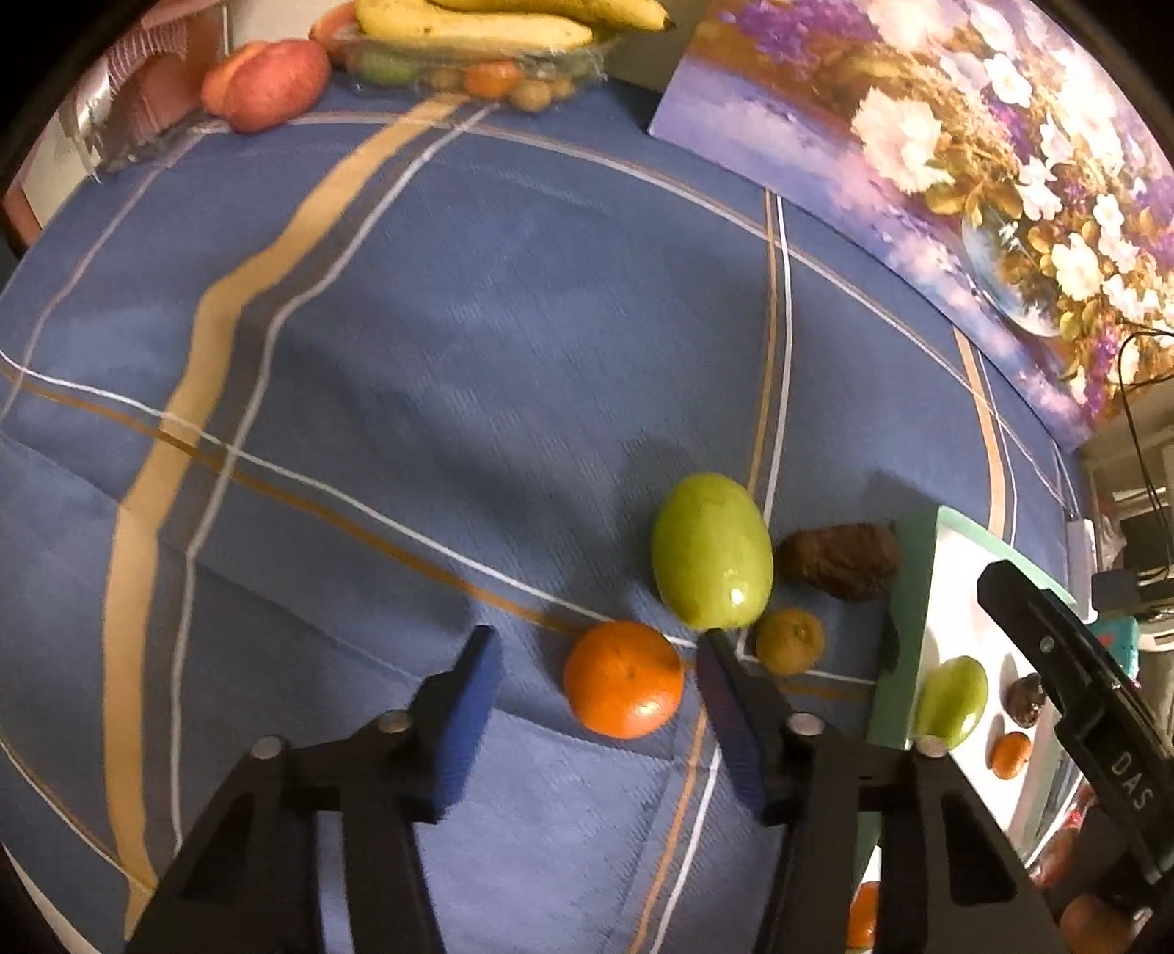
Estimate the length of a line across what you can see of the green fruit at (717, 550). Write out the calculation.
Actual span ≈ 3.7 cm
Opposite edges: (651, 554), (771, 548)
Apparent span = √((771 − 651)² + (554 − 548)²) = 120 px
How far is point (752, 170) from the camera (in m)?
0.221
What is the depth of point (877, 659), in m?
0.171
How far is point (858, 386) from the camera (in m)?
0.198
